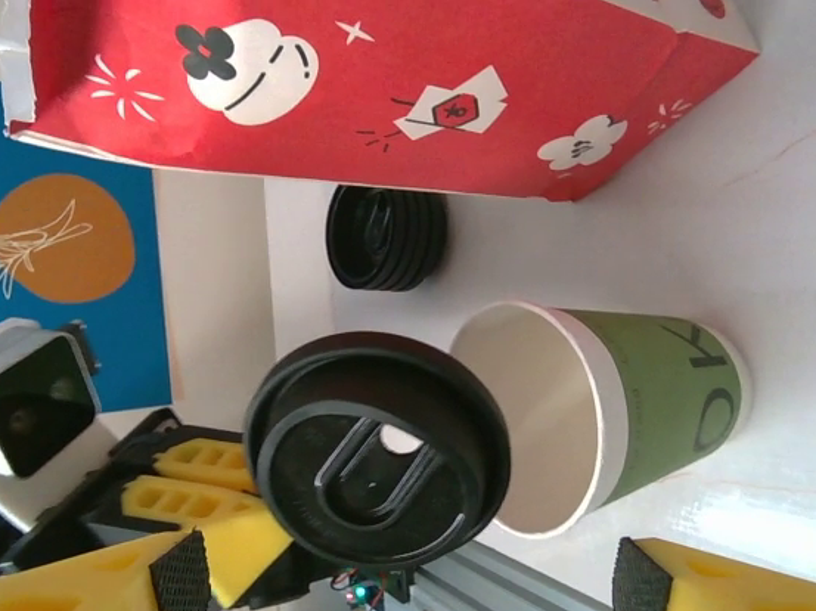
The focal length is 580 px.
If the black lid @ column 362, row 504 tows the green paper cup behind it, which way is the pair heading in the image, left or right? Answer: left
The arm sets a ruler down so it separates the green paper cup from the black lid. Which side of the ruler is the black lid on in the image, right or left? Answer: left
